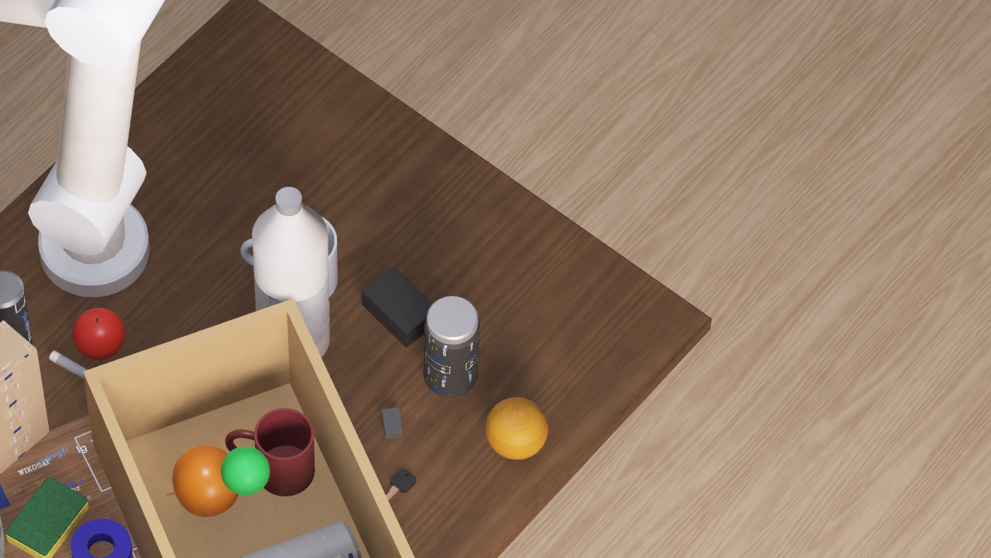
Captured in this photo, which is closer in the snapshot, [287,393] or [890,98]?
[287,393]

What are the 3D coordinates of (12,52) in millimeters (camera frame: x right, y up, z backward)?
(-734, 343, -5530)

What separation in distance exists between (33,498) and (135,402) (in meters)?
0.164

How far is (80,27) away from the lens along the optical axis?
395.5 centimetres

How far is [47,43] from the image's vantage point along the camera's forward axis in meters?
5.541

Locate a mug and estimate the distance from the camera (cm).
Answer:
(283,450), 433.0 cm

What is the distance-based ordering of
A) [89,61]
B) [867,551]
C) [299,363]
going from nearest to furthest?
1. [89,61]
2. [299,363]
3. [867,551]

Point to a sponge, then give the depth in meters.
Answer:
[47, 519], 4.252 meters

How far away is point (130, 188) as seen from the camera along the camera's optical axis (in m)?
4.353

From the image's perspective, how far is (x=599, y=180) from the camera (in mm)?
5438

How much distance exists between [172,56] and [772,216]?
114.9 cm

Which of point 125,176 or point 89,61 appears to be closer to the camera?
point 89,61

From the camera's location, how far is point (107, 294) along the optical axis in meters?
4.438

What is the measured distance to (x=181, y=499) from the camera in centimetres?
424.1

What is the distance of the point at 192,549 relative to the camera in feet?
13.979

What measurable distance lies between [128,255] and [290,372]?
259 mm

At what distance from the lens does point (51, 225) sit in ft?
14.259

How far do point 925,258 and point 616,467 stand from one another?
586 millimetres

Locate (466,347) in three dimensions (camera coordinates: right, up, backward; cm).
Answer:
(-3.5, -8.0, -428.4)
